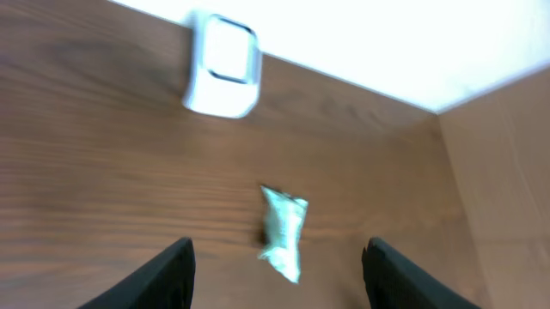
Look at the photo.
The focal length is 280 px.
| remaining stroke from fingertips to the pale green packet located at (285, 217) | 25.8 cm. |
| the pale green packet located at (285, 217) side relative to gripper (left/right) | Right. |
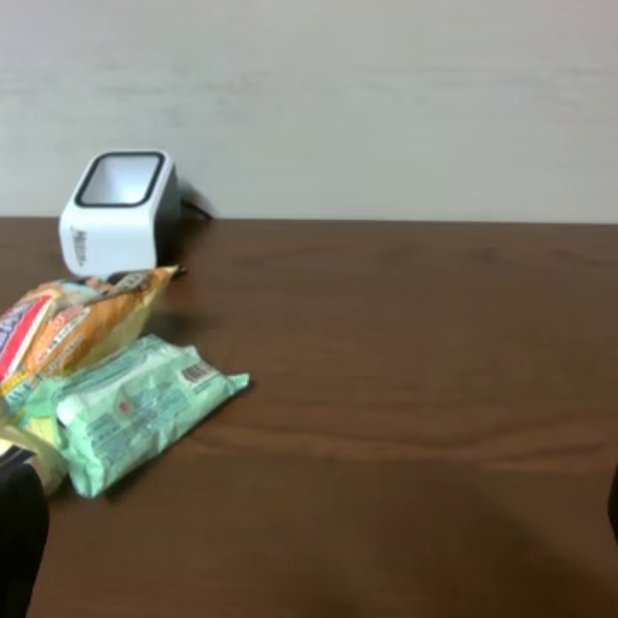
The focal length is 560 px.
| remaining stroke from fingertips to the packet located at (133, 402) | 19.2 cm. |
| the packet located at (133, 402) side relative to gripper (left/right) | Left. |
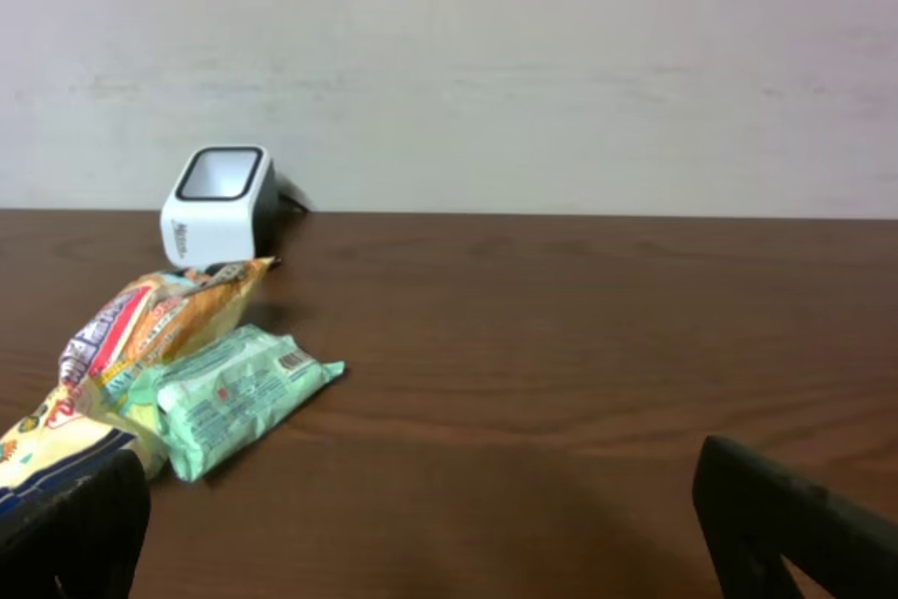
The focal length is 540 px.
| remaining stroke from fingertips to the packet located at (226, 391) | 18.9 cm. |
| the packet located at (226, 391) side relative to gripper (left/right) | Left. |
